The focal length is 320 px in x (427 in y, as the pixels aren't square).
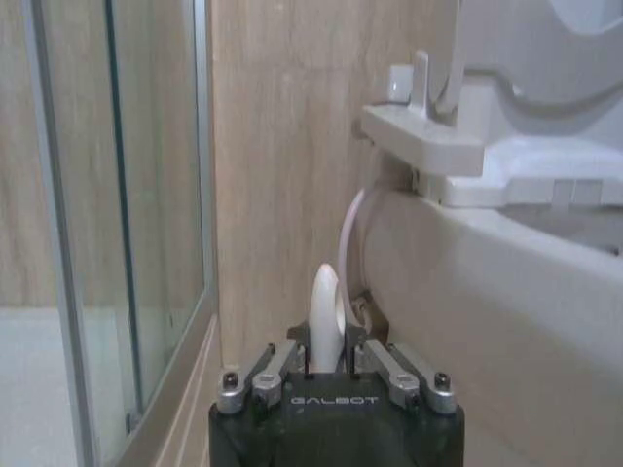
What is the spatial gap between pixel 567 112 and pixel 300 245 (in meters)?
0.518

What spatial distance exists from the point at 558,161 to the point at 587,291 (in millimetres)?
289

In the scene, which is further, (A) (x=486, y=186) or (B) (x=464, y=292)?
(A) (x=486, y=186)

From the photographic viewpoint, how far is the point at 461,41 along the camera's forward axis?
0.434 m

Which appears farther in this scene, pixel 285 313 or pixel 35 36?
pixel 285 313

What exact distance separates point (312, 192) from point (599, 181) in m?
0.501

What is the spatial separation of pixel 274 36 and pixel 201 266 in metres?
0.416

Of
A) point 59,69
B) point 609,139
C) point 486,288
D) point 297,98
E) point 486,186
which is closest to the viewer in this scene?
point 59,69

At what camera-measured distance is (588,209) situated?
0.455m

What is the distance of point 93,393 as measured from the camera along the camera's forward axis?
32.2 centimetres

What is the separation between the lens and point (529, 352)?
11.27 inches

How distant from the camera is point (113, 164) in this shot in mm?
342

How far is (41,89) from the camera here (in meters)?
0.266

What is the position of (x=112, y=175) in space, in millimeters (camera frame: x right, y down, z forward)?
(-216, -51, 342)

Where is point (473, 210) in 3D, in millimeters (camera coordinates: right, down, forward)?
(223, -27, 426)

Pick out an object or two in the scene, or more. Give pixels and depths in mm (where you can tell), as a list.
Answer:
- toilet brush [325,308]
- glass shower screen [117,225]
- toilet bowl [505,322]: 306 mm
- beige tiled wall [281,164]: 716 mm
- control panel [424,137]: 319 mm

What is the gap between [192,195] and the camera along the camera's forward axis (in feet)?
2.093

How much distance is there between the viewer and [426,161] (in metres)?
0.310
